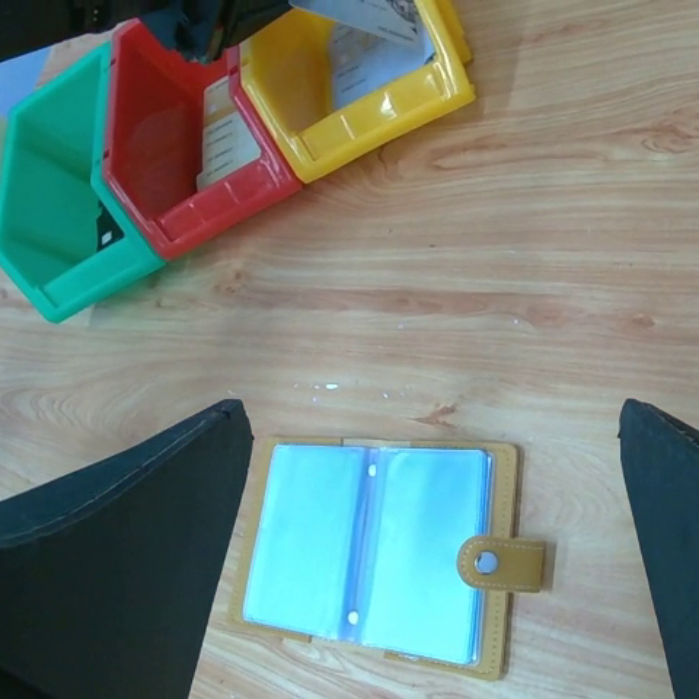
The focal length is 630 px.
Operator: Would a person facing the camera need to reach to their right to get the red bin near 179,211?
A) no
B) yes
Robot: B)
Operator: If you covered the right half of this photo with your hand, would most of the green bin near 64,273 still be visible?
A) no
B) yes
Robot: B)
